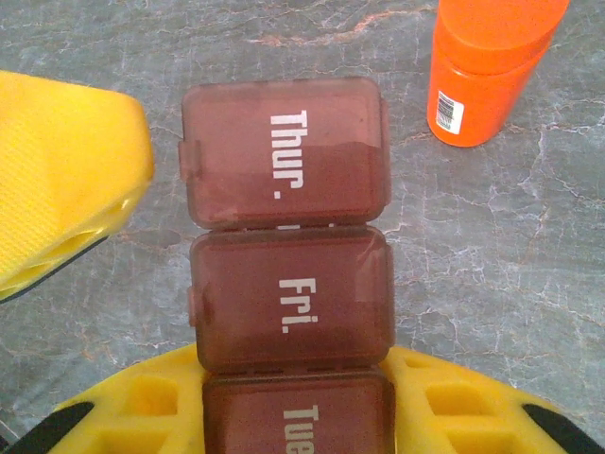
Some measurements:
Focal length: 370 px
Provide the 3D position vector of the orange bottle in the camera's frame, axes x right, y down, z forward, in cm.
7.7, -7.6, 15.4
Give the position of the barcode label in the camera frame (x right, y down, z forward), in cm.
8.3, -6.5, 21.2
